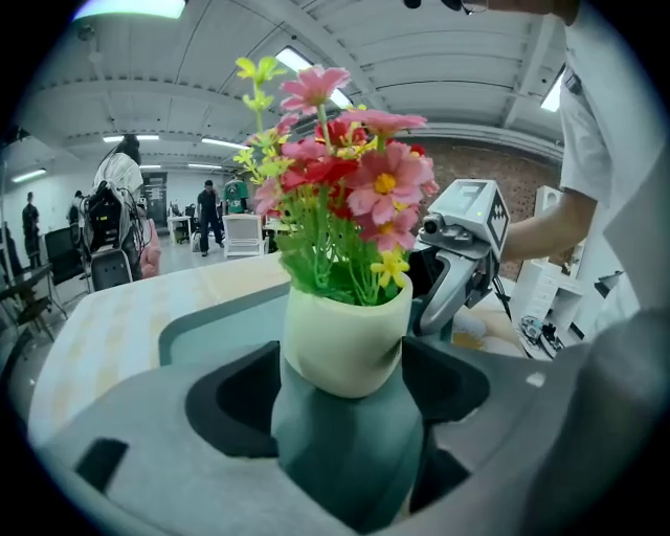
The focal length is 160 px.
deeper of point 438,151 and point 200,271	Point 438,151
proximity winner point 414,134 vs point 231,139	Point 414,134
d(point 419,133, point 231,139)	14 ft
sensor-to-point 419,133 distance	6 ft
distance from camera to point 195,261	7 ft
